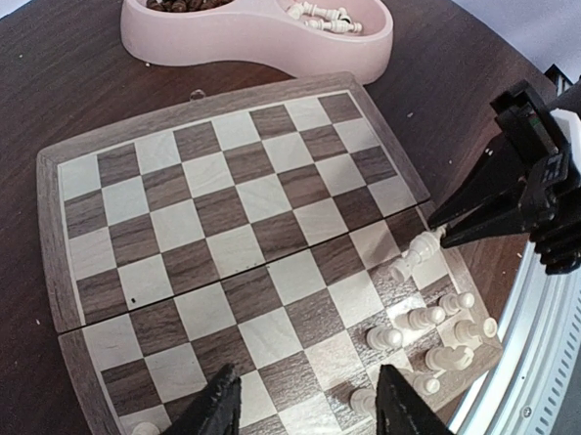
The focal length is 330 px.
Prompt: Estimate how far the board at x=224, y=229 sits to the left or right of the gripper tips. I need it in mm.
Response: Left: 55 millimeters

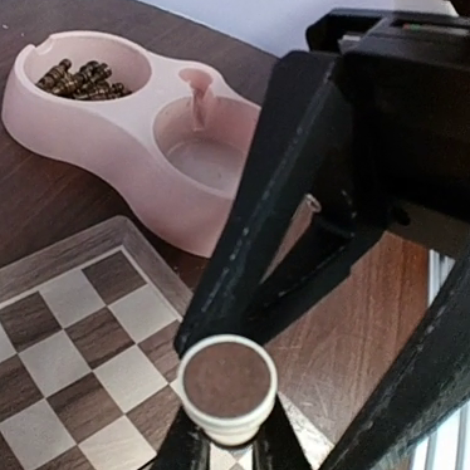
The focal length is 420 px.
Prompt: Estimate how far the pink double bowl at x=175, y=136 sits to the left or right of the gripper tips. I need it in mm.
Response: Left: 50 millimeters

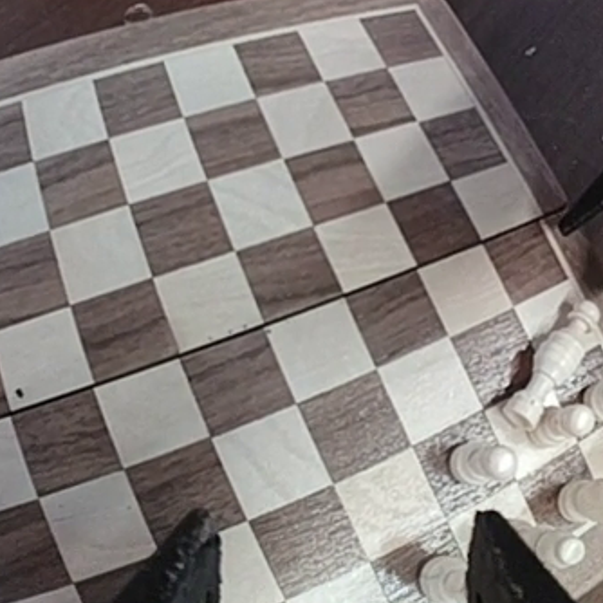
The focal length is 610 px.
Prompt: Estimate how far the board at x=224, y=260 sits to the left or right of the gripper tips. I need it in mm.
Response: Left: 43 millimeters

